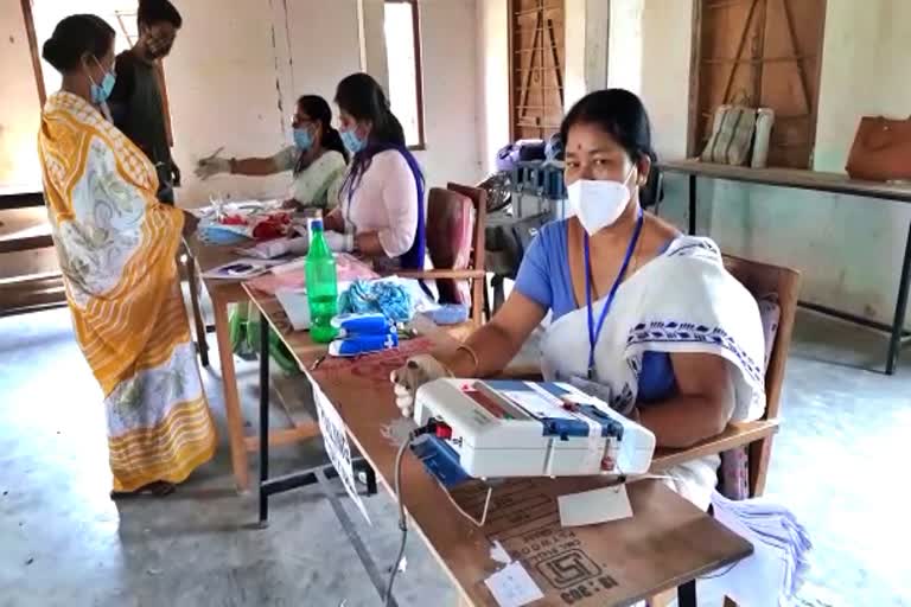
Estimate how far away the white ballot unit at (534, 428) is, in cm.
85.2
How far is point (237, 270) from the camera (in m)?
2.137
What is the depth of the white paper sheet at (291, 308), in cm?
161.2
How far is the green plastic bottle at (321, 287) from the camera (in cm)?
161.9
